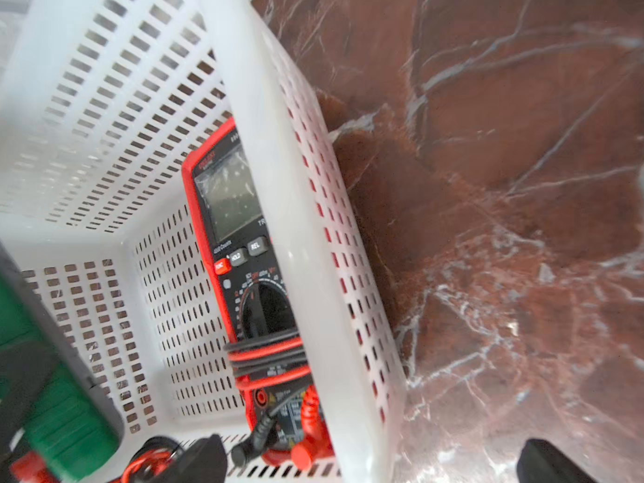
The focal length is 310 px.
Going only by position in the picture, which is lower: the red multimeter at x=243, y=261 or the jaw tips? In the picture, the jaw tips appear lower than the red multimeter at x=243, y=261.
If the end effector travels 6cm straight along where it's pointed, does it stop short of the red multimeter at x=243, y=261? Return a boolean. True
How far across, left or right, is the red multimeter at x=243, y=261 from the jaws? I'd say 0.067m to the left.
